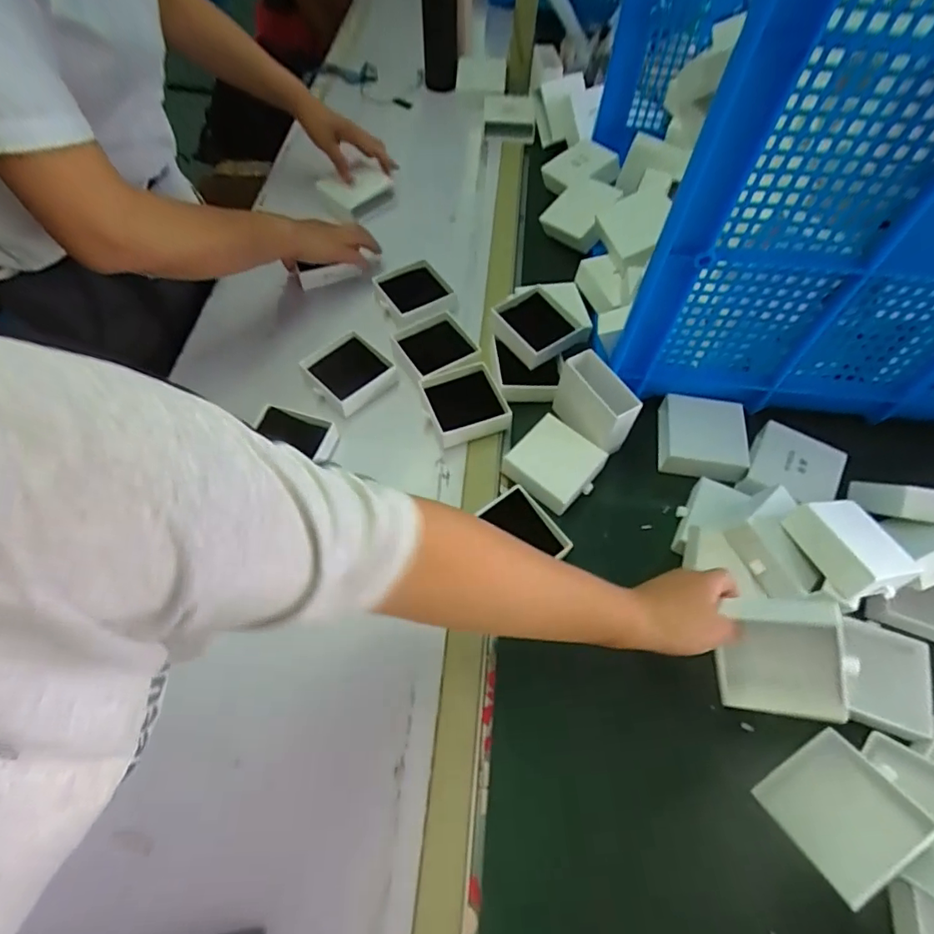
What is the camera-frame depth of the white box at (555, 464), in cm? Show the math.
Opposite edges: (521, 438), (590, 491)
True size across the view ≈ 10.1 cm
Size in the image = sqrt((590 - 521)^2 + (491 - 438)^2) = 87 px
Focal length ≈ 540 px
Depth = focal length * true size / size in the image = 540 * 10.1 / 87 = 62.7 cm
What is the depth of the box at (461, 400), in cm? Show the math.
Opposite edges: (430, 420), (502, 394)
True size across the view ≈ 9.5 cm
Size in the image = sqrt((502 - 430)^2 + (420 - 394)^2) = 77 px
Depth = focal length * true size / size in the image = 540 * 9.5 / 77 = 66.6 cm
